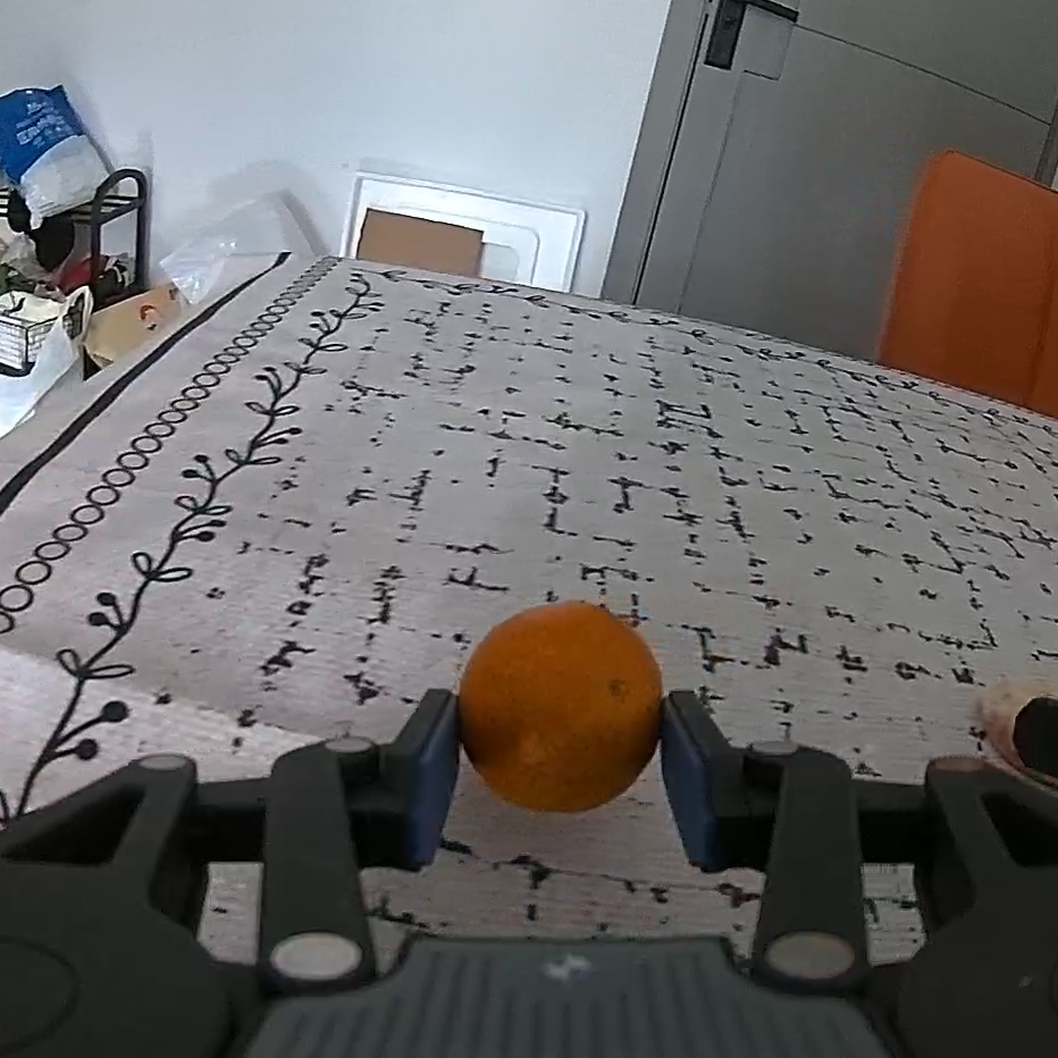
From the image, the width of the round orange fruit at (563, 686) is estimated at 3.4 cm.
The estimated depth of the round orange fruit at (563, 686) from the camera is 13.9 cm.
